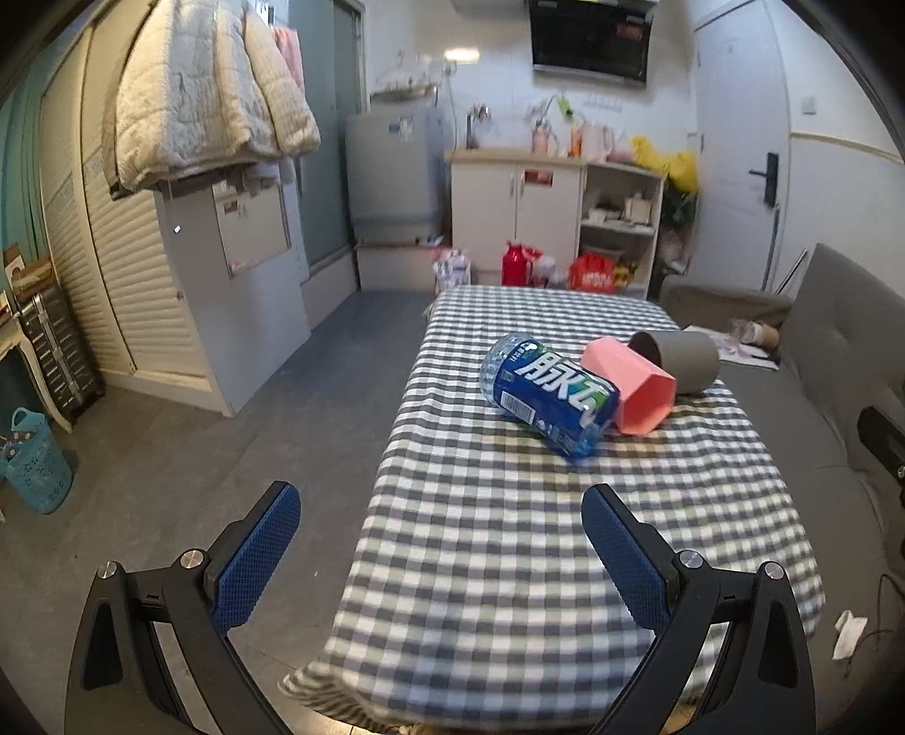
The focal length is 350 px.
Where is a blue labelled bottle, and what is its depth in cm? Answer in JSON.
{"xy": [570, 404], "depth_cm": 24.1}
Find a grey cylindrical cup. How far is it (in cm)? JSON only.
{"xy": [689, 355], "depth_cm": 29.0}
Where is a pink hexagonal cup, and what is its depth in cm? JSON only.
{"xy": [649, 389], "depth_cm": 26.2}
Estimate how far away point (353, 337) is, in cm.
155.0
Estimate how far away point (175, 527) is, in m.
0.720
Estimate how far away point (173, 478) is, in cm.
86.1
